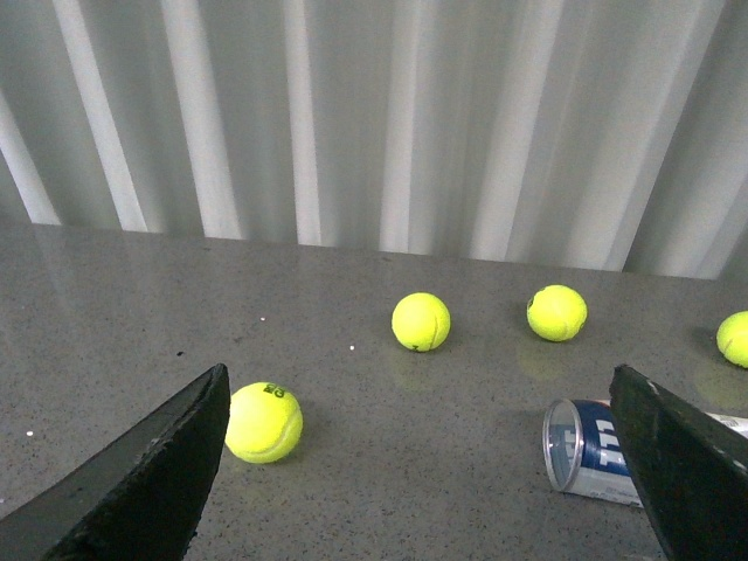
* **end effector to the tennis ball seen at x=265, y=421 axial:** 0.197 m
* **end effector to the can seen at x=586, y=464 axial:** 0.166 m
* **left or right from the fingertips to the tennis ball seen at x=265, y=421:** left
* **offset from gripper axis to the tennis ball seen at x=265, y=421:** 0.096 m to the left, then 0.215 m down
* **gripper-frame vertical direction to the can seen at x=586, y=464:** down
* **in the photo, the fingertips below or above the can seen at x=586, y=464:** above
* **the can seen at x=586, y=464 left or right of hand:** right
